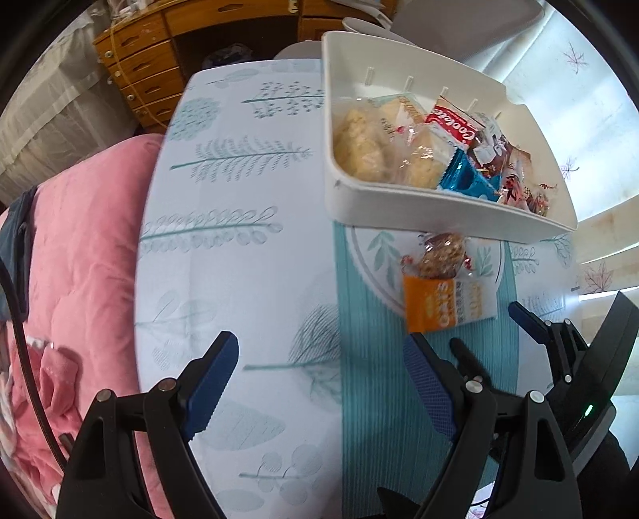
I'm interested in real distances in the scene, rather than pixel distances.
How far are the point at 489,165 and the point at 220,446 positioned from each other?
0.40m

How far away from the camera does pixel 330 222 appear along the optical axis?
0.23 m

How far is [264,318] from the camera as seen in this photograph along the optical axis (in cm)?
20.5

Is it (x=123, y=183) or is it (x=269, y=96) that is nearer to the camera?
(x=269, y=96)

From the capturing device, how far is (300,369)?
198 millimetres

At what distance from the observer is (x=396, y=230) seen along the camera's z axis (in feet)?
0.76

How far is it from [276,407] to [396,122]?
311 mm

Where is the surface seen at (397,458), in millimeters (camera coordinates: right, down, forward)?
(80, 188, 185)

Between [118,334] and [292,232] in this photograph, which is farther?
[118,334]

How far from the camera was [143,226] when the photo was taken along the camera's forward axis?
213 millimetres

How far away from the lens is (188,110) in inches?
9.73

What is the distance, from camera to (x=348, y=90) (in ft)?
0.87

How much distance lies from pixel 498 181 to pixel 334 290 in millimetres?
178

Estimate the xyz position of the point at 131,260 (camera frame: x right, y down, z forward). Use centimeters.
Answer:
(-34.1, -1.8, 35.6)

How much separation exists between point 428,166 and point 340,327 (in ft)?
0.50

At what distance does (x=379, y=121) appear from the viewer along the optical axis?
7.97 inches

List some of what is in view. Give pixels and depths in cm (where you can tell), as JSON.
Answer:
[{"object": "white bin", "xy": [419, 208], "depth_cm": 16.8}, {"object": "teal striped mat", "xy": [380, 399], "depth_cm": 19.7}, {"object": "leaf-patterned tablecloth", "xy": [239, 239], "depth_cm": 21.7}, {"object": "blue packet", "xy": [467, 179], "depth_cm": 15.0}, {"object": "red cookie packet", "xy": [451, 127], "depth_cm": 21.3}, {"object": "pink blanket", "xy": [80, 260]}]

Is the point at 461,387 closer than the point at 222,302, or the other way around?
the point at 461,387
